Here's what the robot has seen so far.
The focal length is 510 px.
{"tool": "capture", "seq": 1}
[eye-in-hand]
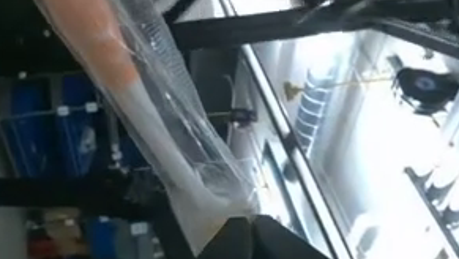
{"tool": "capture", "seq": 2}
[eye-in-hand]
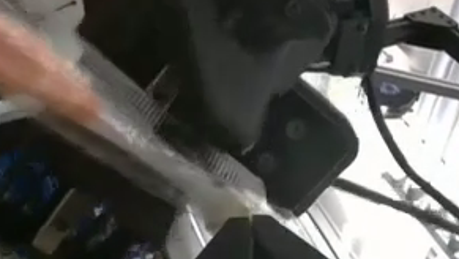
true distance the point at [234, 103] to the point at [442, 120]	2.76 m
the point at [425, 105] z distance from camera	2.82 m
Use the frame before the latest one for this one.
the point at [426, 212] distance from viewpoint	2.79 m
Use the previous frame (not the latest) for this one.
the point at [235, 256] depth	0.08 m
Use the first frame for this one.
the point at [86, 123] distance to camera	4.98 m
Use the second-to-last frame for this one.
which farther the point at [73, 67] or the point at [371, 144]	The point at [371, 144]
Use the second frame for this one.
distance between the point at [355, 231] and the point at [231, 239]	3.59 m
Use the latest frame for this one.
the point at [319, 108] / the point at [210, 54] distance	0.07 m
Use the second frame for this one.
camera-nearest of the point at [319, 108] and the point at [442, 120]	The point at [319, 108]
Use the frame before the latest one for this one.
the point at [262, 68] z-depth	3.63 m
